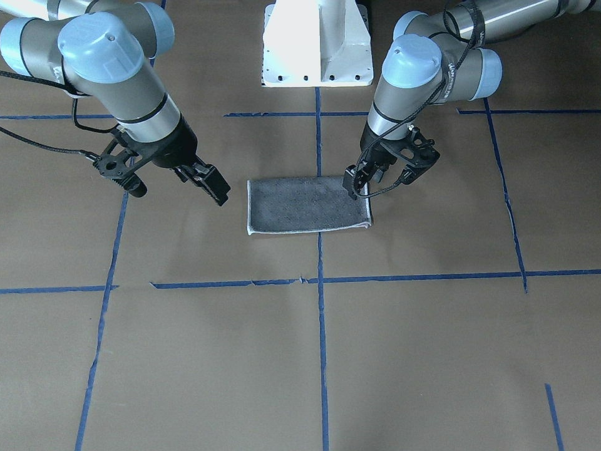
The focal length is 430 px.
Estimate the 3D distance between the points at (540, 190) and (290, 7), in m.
0.680
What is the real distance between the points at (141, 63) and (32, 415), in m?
0.620
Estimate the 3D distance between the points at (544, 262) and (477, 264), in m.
0.141
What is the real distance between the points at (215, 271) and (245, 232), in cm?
9.5
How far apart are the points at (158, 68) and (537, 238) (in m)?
0.943
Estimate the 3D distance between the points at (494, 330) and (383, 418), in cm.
26.1
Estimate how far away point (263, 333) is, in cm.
78.8
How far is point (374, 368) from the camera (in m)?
0.773
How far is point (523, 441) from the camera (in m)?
0.728
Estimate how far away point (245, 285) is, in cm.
82.2
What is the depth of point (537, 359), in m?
0.789
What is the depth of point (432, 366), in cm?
77.9
